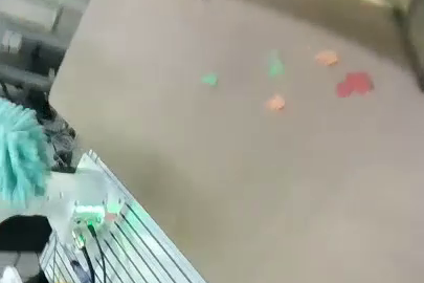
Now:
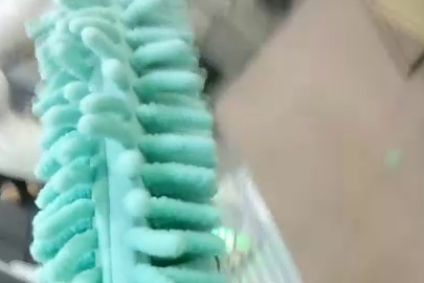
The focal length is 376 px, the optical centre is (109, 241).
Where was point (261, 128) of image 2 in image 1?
[87, 94]
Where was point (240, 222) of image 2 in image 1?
[104, 188]
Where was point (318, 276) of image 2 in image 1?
[169, 216]
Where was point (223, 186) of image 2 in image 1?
[81, 159]
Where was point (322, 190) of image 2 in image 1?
[151, 133]
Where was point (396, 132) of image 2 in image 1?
[205, 52]
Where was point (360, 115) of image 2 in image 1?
[169, 49]
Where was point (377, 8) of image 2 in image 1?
out of view
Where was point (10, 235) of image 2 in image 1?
out of view
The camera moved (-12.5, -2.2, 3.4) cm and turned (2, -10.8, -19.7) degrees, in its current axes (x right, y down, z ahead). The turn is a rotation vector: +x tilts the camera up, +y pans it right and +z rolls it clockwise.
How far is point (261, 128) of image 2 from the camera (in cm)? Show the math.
Same point in image 1: (87, 94)
Lens distortion: too large to triangulate
Depth by eye ≈ 74.6 cm
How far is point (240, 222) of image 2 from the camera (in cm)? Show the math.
Same point in image 1: (104, 188)
Lens distortion: too large to triangulate
Depth by eye ≈ 90.4 cm
